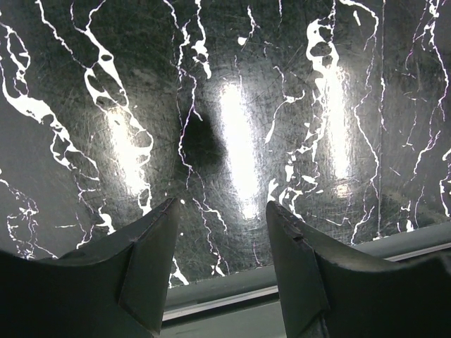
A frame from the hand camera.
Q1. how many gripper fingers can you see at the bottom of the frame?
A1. two fingers

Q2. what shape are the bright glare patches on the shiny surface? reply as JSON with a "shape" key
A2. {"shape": "elongated streak"}

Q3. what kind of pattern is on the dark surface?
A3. It has a marble-like pattern of jagged white veins.

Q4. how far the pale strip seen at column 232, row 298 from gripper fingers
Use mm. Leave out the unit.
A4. 163

